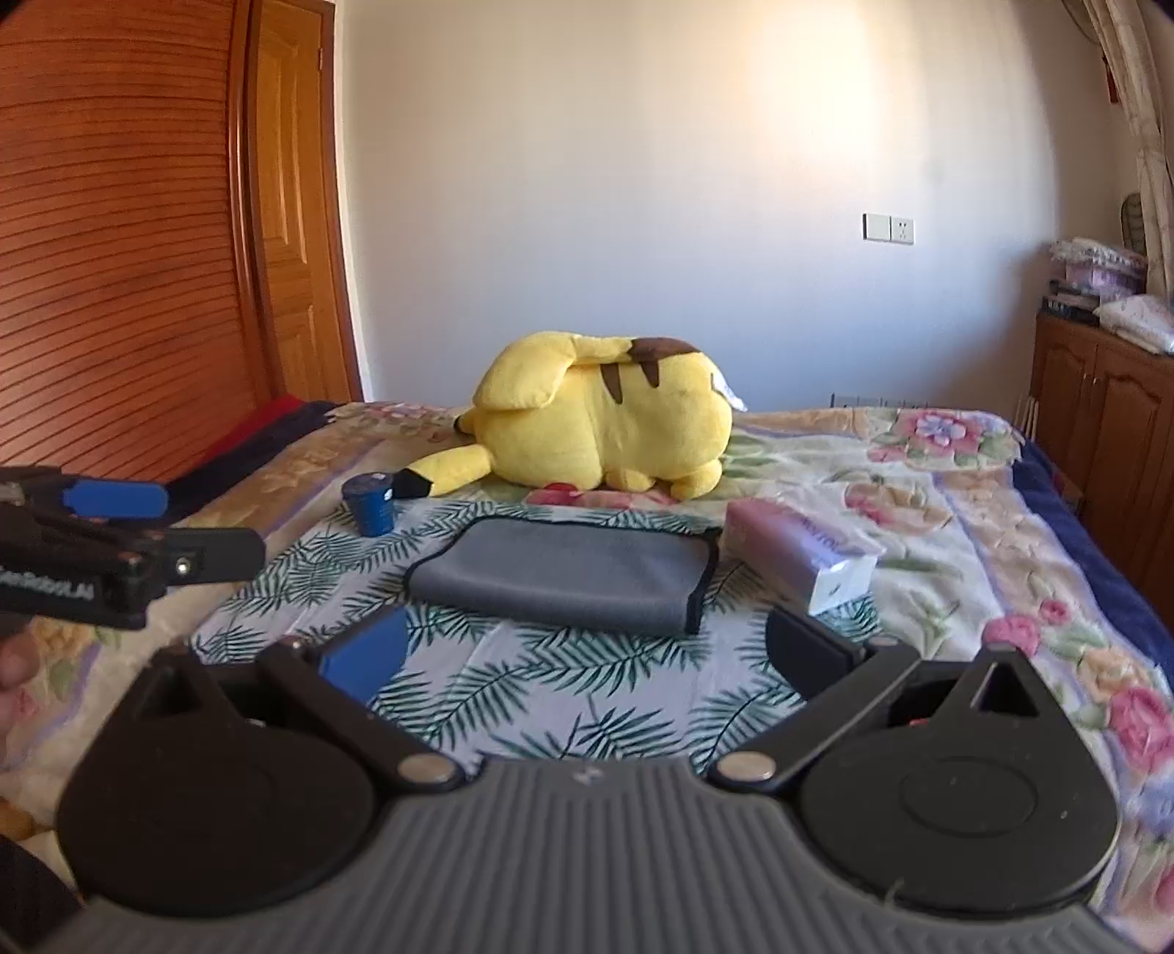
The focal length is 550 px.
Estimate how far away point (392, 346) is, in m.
1.970
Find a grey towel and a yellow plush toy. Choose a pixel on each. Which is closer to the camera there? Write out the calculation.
Grey towel: pixel (564, 574), depth ≈ 54.0 cm
Yellow plush toy: pixel (585, 412), depth ≈ 76.6 cm
Comparison: 54.0 < 76.6
Answer: grey towel
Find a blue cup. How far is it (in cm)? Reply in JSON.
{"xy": [368, 492], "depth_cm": 62.5}
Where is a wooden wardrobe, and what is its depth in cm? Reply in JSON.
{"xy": [136, 349], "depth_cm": 64.6}
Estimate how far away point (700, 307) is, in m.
1.647
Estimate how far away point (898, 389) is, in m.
1.565
